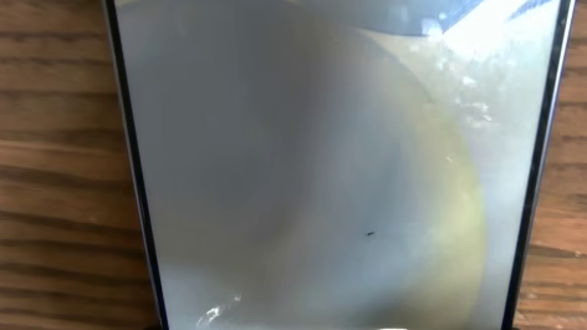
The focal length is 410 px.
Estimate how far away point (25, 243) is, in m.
0.09
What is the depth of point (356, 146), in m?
0.08
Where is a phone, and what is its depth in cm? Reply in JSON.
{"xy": [338, 103], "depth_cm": 7.5}
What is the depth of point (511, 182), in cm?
8.2
